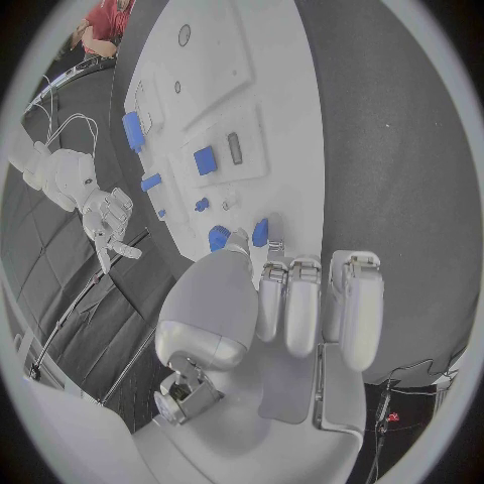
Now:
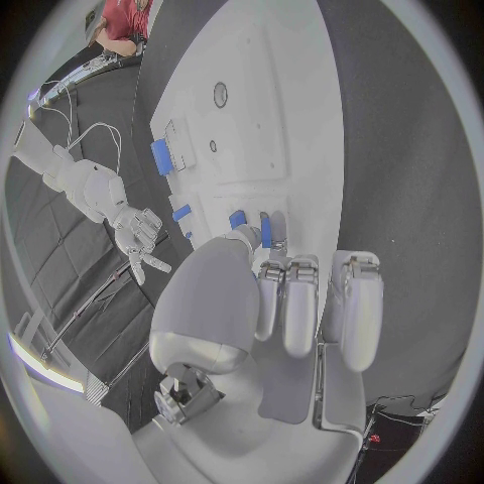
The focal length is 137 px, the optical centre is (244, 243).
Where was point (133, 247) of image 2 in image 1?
[100, 230]
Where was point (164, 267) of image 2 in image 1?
[134, 253]
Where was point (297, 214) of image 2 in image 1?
[271, 122]
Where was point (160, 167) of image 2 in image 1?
[131, 140]
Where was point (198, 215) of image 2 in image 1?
[169, 184]
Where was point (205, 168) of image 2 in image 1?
[172, 122]
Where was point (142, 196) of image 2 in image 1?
hidden
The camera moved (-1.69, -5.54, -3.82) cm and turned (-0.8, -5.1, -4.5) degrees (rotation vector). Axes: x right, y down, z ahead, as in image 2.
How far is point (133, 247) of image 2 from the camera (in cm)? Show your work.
Same point in image 1: (100, 230)
Lens distortion: too large to triangulate
Estimated depth ~ 24.7 cm
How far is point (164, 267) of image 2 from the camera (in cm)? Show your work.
Same point in image 1: (134, 253)
Lens distortion: too large to triangulate
Estimated depth ~ 30.4 cm
